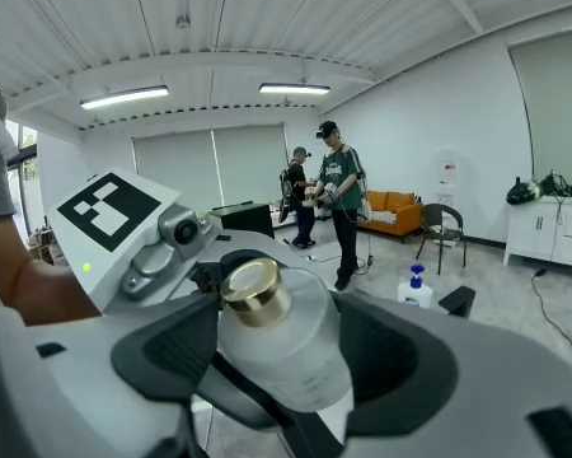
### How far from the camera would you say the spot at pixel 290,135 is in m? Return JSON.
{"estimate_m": 4.13}

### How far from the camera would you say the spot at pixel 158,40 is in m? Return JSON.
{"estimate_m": 1.12}

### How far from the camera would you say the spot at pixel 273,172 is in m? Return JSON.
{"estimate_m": 4.30}

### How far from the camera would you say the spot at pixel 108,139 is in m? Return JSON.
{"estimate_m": 2.73}

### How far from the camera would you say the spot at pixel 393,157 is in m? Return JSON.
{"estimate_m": 2.88}

